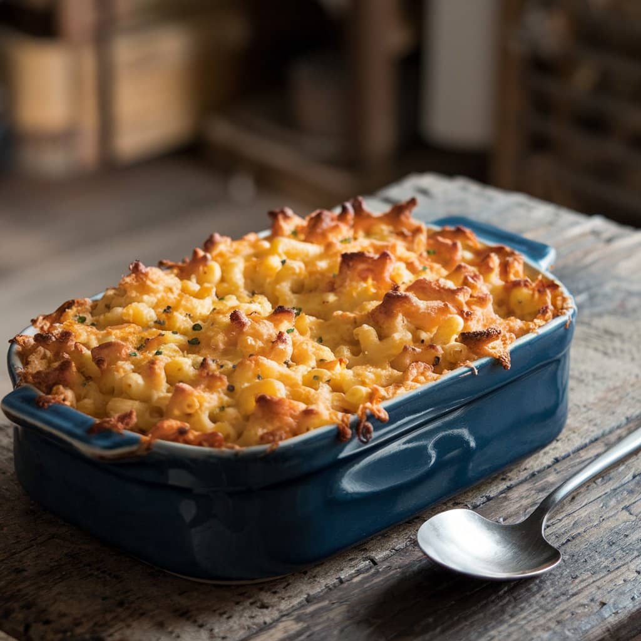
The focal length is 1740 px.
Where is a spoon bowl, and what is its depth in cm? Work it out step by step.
Location: (487, 545)
Endpoints: (417, 535), (559, 557)
Apparent size = sqrt((559 - 417)^2 + (557 - 535)^2) = 144 px
Physical size ≈ 6.1 cm
Distance from the camera = focal length * physical size / apparent size = 1740 * 6.1 / 144 = 73.7 cm
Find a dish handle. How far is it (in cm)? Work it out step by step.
Location: (505, 238)
Endpoints: (430, 221), (555, 258)
Apparent size = sqrt((555 - 430)^2 + (258 - 221)^2) = 130 px
Physical size ≈ 6.7 cm
Distance from the camera = focal length * physical size / apparent size = 1740 * 6.7 / 130 = 89.7 cm
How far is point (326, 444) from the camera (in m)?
0.697
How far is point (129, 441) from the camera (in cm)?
69.3
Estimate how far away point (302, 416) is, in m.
0.701
